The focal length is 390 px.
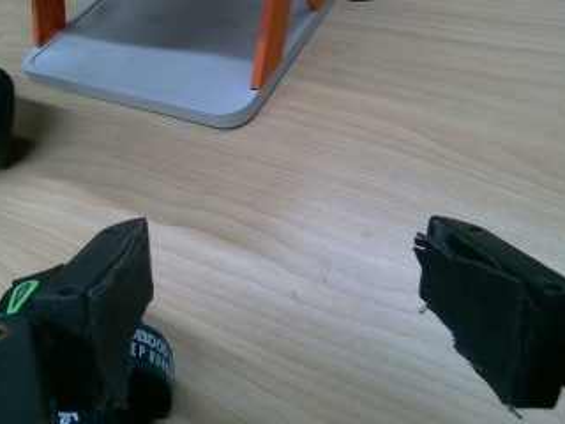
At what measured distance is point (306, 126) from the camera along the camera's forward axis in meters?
0.266

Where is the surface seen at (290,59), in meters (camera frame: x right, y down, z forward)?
(0.006, -0.120, 0.301)

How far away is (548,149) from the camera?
0.773ft

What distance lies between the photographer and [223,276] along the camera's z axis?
20.9 cm

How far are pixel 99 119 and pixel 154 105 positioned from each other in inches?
1.94

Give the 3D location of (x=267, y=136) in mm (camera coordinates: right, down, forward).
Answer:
(-11, -52, 265)

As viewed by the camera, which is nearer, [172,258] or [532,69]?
[172,258]

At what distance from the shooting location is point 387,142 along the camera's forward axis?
251 mm

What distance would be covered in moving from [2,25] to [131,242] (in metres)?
0.476

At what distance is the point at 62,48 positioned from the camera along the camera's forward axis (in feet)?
1.129

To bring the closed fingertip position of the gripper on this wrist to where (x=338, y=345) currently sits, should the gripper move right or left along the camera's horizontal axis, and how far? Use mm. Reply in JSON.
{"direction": "right", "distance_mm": 26}

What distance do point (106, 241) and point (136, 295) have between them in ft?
0.046

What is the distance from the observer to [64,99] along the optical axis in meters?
0.314

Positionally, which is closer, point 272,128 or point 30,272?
point 30,272

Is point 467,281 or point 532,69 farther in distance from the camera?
point 532,69

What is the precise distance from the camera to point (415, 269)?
0.663 ft

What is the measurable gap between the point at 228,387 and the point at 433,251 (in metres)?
0.127

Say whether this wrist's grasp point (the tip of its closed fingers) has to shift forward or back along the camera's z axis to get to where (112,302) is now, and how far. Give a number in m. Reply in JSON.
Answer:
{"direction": "back", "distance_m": 0.042}

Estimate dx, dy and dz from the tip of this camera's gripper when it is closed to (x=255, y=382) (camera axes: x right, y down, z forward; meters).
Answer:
(-0.013, 0.073, 0.065)

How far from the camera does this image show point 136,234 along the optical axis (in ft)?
0.290

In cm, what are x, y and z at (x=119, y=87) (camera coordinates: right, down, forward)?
(-13.1, -10.0, 29.7)

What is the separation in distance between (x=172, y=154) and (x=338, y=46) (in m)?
0.160

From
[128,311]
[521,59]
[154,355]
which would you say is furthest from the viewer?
[521,59]

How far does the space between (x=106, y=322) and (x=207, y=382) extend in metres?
0.127

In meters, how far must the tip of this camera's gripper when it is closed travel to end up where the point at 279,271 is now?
0.099

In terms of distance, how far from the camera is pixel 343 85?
11.22 inches

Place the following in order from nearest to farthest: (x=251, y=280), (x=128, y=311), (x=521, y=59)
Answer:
1. (x=128, y=311)
2. (x=251, y=280)
3. (x=521, y=59)
